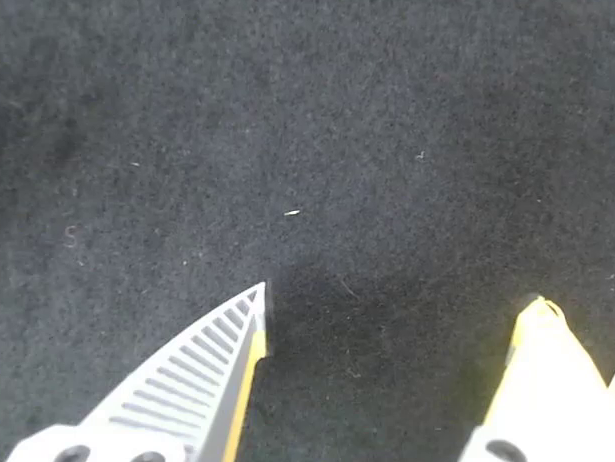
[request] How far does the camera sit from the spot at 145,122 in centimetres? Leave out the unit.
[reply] 13.1
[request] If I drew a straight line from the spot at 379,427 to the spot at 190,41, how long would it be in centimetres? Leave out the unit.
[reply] 13.0
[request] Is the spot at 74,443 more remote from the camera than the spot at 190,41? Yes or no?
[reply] No
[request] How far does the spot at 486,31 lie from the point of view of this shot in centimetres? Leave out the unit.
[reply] 14.3
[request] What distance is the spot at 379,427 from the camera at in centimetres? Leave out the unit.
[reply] 14.4
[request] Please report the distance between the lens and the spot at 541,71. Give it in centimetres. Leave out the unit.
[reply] 14.5
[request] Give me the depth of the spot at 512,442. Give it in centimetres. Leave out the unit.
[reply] 7.0
